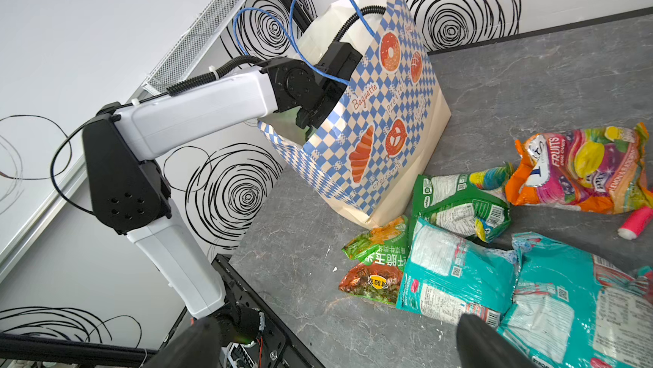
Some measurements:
If a spotlight sweeping sideways lit the multicoloured packet seen at (581, 168) first and then the teal packet seen at (460, 277), which way was it moving, left or right?
left
Suppose another picture is butted against this photo's right edge. Is the green packet seen at (463, 203) nearer that shared border than the opposite edge?
yes
Slicing the image top to bottom at a point between the multicoloured packet seen at (581, 168) and the teal packet seen at (460, 277), would the teal packet seen at (460, 277) be in the left or right half?
left
With y growing downward, would a filter keeping objects whose y is smaller than the y of the green packet seen at (463, 203) keep the teal packet seen at (460, 277)?
no
If every pixel's y were replaced by height minus y, which side would the green packet seen at (463, 203) land on, left or right?
right
